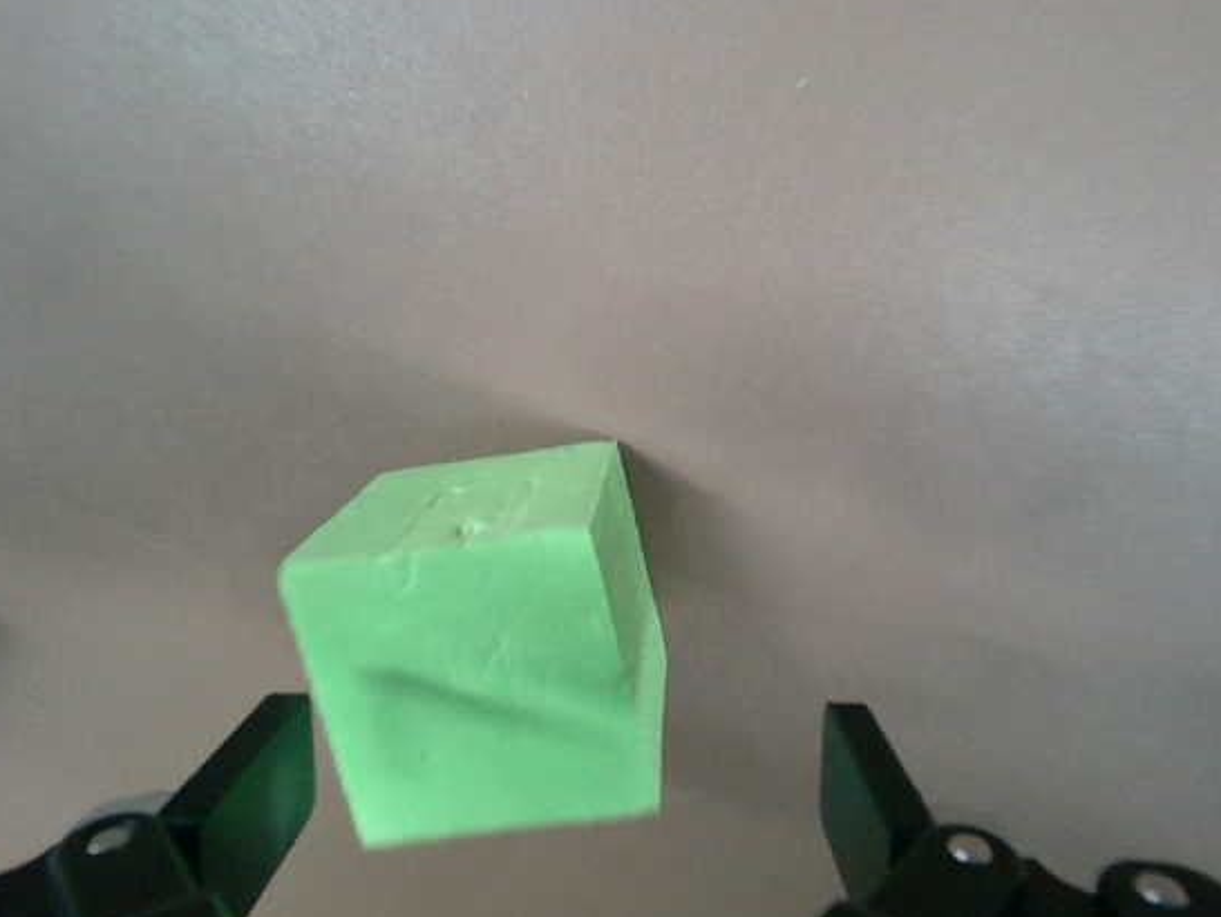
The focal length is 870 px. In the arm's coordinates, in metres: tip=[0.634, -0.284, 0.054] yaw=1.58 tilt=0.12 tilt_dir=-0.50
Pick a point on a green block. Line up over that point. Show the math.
Green block: pixel (470, 609)
Going straight down, the gripper lands at: (569, 746)
Offset right in the picture ≈ -0.017 m
Offset up in the picture ≈ 0.028 m
Picture right, in the arm's axes = (cos(yaw), sin(yaw)) = (cos(1.58), sin(1.58)) = (-0.009, 1.000)
Picture up, in the arm's axes = (-sin(yaw), cos(yaw)) = (-1.000, -0.009)
Move = offset right × picture right + offset up × picture up = -0.017 × (-0.009, 1.000) + 0.028 × (-1.000, -0.009) = (-0.028, -0.017) m
Target = tip + move = (0.634, -0.284) + (-0.028, -0.017) = (0.606, -0.301) m
Length of the move = √((-0.028)² + (-0.017)²) = 0.033 m
Lined up before moving (within 0.02 m)? 0.033 ≥ 0.02, so no
